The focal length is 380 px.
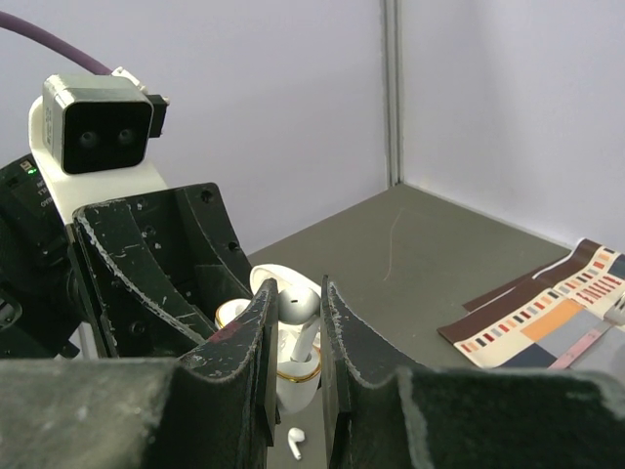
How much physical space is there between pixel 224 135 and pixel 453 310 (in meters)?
0.482

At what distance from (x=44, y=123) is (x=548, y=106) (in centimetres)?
67.7

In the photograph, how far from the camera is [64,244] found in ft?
0.759

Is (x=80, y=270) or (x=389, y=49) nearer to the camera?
(x=80, y=270)

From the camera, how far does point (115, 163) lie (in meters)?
0.195

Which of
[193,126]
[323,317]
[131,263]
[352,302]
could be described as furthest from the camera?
[193,126]

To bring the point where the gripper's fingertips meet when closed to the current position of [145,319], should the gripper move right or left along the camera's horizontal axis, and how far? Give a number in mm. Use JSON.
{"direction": "left", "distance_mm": 77}

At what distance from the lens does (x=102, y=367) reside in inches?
1.36

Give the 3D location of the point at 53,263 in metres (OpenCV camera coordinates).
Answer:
(-0.162, 0.016, 0.236)

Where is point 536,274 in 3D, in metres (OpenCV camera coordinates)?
(0.349, 0.057, 0.590)

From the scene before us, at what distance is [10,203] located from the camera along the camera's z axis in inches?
8.47

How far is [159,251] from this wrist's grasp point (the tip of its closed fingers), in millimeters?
90

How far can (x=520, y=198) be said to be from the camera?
70.7 cm

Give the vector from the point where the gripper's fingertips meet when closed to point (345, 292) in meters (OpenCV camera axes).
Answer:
(0.057, 0.068, 0.469)

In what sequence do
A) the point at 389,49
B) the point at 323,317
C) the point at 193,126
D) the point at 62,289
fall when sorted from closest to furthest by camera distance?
the point at 323,317 < the point at 62,289 < the point at 193,126 < the point at 389,49

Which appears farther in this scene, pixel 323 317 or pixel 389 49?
pixel 389 49

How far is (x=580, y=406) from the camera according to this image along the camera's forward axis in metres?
0.033

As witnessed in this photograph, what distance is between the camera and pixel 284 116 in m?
0.736

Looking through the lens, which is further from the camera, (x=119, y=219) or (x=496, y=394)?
(x=119, y=219)

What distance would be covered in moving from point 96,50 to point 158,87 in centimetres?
9.4

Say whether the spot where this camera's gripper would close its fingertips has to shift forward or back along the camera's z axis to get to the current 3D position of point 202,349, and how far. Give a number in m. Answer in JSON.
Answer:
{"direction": "back", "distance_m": 0.068}

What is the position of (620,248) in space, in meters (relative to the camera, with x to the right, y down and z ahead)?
(0.485, 0.017, 0.594)

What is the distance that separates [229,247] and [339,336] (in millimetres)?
128

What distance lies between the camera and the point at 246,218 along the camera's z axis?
775 mm

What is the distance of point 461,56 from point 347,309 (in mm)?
729

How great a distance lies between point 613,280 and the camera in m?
0.552

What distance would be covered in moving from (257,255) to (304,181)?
0.635ft
